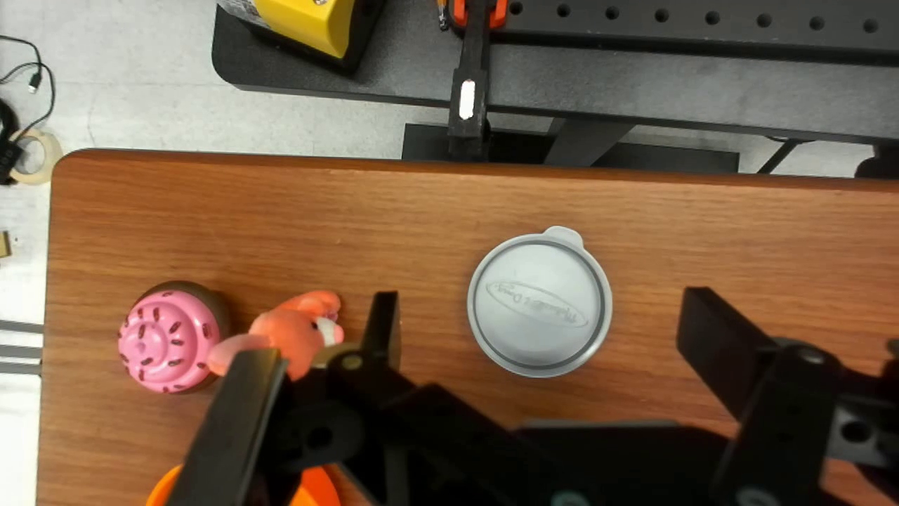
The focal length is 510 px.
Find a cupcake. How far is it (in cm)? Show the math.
Location: (169, 341)
Opposite edges: (151, 391), (192, 283)
Size in the image = sqrt((192 - 151)^2 + (391 - 283)^2) = 116 px
Actual size: about 4.9 cm
Distance = focal length * actual size / size in the image = 510 * 4.9 / 116 = 21.5 cm
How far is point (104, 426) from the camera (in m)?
0.271
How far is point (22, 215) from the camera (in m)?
1.138
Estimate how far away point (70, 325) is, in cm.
27.5
